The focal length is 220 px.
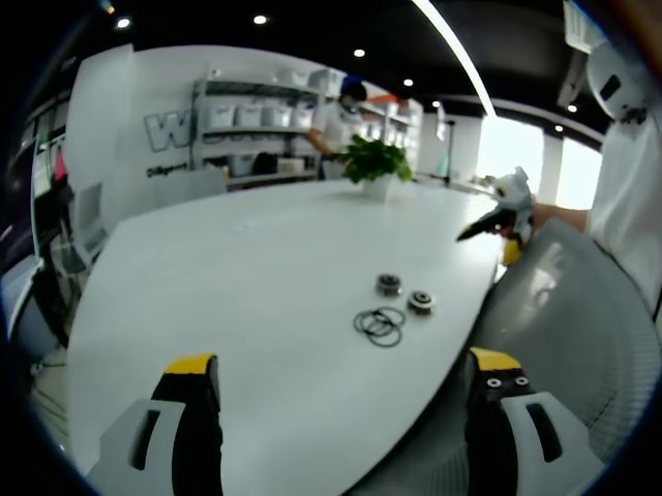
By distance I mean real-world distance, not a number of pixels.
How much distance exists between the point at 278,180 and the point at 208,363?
9.674 feet

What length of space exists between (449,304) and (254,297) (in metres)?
0.302

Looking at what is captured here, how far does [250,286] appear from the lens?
33.2cm

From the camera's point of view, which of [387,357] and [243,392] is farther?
[387,357]

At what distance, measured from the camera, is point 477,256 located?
480 mm

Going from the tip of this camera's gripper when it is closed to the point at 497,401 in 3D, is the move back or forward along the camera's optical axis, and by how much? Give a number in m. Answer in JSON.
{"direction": "back", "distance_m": 0.064}

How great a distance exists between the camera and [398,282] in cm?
33.6

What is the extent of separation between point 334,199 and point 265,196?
32.4cm

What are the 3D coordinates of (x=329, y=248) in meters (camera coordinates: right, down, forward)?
(-0.018, -0.011, 0.478)

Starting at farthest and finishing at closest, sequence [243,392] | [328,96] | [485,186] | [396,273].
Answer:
[485,186]
[328,96]
[396,273]
[243,392]

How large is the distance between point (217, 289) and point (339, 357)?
8.77 inches

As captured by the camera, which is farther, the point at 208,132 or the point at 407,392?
the point at 208,132

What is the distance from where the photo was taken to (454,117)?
157.77 inches

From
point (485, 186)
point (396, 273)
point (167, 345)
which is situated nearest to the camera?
point (167, 345)

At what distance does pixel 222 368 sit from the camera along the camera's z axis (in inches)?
7.48

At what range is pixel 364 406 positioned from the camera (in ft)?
0.551

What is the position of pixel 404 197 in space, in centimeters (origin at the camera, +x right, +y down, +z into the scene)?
(35.2, -29.1, 109.0)

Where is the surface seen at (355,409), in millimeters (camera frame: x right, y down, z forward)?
(16, 144, 165)

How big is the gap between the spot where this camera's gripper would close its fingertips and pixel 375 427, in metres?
0.104

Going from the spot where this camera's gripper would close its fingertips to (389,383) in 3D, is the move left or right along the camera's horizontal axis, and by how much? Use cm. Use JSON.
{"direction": "right", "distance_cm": 4.9}

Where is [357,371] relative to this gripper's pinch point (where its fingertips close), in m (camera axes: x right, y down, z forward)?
(0.017, 0.065, 0.091)

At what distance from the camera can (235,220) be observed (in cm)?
63.3

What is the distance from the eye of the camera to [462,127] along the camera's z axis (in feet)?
12.964

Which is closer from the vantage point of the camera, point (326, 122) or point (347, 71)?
point (326, 122)

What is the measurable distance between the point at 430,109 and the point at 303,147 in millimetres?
3579

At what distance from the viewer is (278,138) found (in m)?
2.622

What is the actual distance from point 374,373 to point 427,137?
553.0 centimetres
